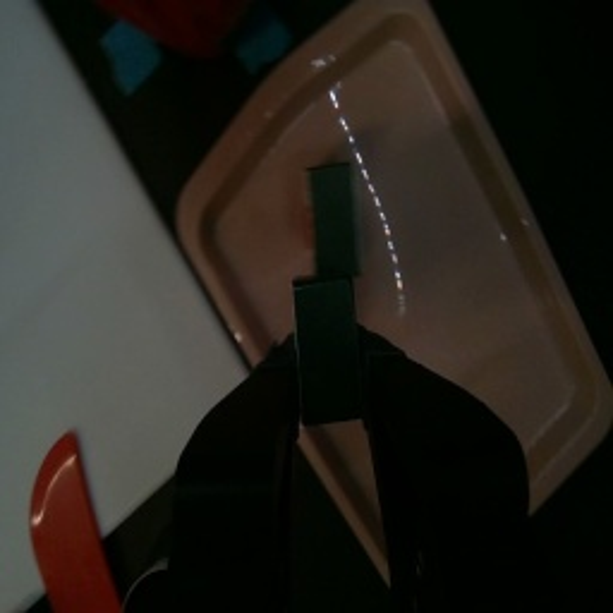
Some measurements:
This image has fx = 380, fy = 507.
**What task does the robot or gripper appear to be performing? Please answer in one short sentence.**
The gripper appears to be handling something at or above a tray.

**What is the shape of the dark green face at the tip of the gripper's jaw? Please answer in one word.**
Rectangular

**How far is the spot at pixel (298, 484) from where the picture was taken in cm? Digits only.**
22.4

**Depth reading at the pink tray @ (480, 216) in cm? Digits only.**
20.8

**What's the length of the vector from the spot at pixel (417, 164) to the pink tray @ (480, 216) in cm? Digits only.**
4.2

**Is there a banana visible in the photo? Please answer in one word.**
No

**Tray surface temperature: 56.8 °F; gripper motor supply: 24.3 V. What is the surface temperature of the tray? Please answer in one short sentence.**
The surface temperature of the tray is 56.8 °F.

